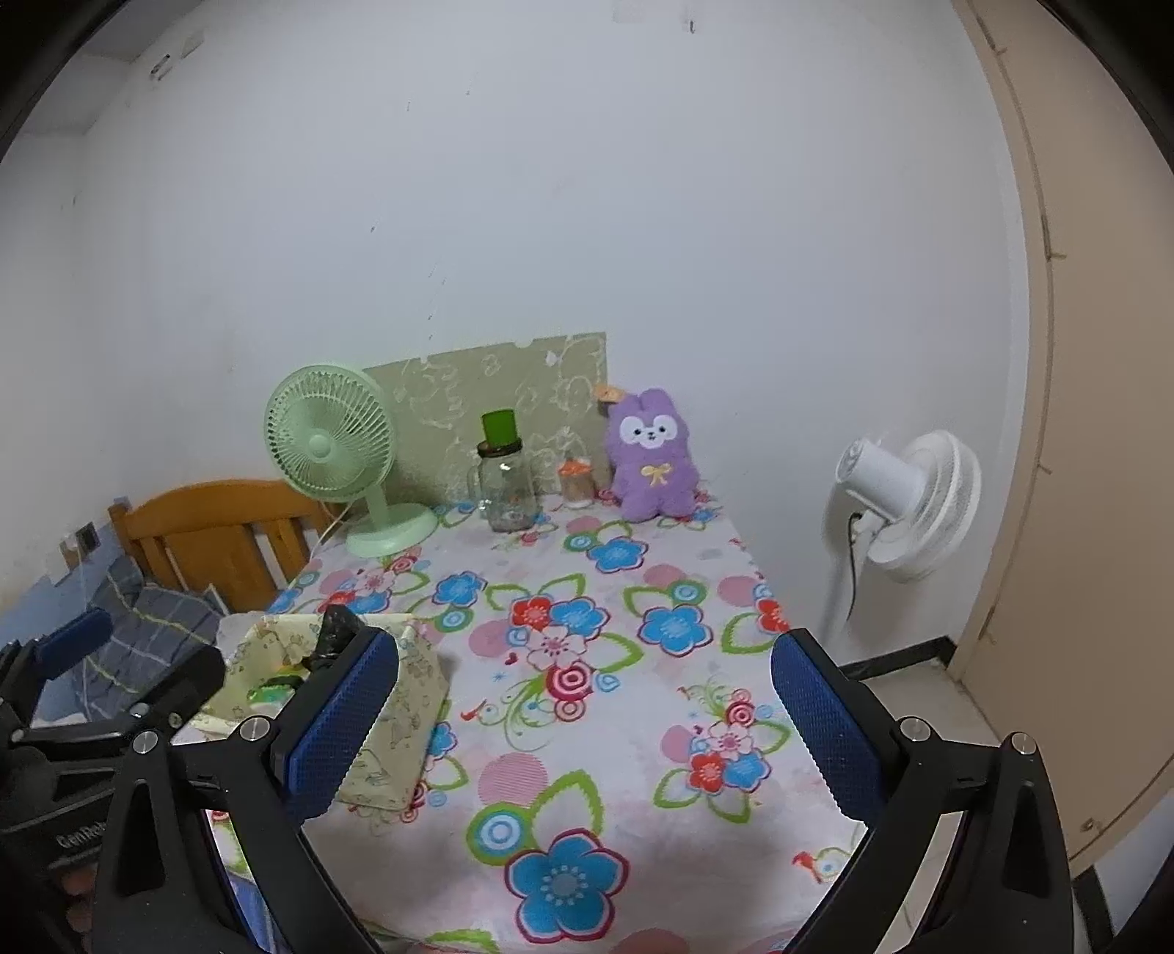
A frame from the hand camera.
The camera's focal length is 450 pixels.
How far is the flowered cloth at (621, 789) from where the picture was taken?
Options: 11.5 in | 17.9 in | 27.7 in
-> 11.5 in
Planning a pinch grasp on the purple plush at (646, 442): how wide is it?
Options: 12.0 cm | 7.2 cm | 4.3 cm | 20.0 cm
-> 12.0 cm
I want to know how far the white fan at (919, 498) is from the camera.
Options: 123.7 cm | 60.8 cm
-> 60.8 cm
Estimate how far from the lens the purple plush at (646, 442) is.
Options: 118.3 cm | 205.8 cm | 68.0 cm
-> 68.0 cm
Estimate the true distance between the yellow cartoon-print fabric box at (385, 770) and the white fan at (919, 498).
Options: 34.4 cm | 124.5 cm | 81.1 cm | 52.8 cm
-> 81.1 cm
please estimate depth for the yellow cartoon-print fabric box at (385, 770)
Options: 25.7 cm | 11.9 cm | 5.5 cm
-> 25.7 cm
